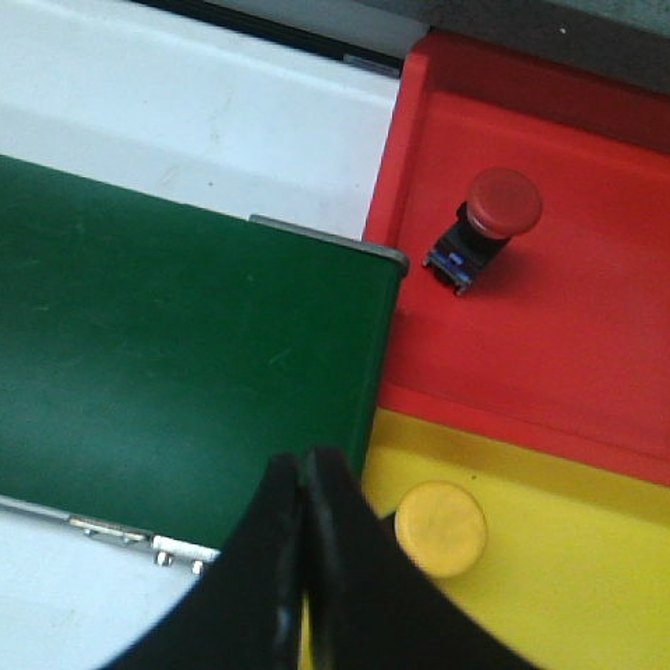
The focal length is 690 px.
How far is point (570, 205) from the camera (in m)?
0.43
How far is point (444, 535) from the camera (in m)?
0.27
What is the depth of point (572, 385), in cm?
38.5
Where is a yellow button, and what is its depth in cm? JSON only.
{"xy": [440, 522], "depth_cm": 27.5}
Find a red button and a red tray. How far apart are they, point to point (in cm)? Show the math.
Red button: pixel (503, 196), depth ≈ 33.8 cm
Red tray: pixel (595, 348), depth ≈ 39.7 cm
Gap across the image ≈ 10.4 cm
Depth gap = 39.7 − 33.8 = 5.9 cm
Total distance = √(gap across the image² + depth gap²) = √(10.4² + 5.9²) = 12.0 cm
